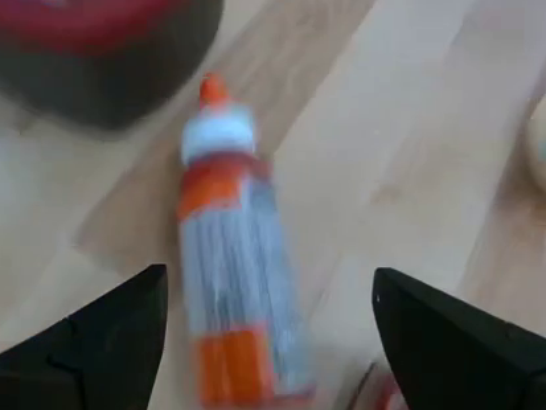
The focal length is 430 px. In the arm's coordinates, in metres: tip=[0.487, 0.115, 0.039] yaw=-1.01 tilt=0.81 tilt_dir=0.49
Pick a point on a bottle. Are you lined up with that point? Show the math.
Bottle: at (245, 319)
Where the gripper would land, going straight down: (263, 300)
Error right in the image ~ -0.005 m
Error up in the image ~ -0.006 m
Image right, in the arm's axes = (cos(yaw), sin(yaw)) = (cos(-1.01), sin(-1.01)) = (0.532, -0.847)
Image up, in the arm's axes = (-sin(yaw), cos(yaw)) = (0.847, 0.532)
Move = error right * image right + error up * image up = -0.005 * (0.532, -0.847) + (-0.006) * (0.847, 0.532) = (-0.008, 0.001) m
Goal = tip + move = (0.487, 0.115) + (-0.008, 0.001) = (0.479, 0.116) m
Distance to move = sqrt((-0.008)**2 + 0.001**2) = 0.008 m
Lined up (within 0.02 m)? 0.008 < 0.02, so yes
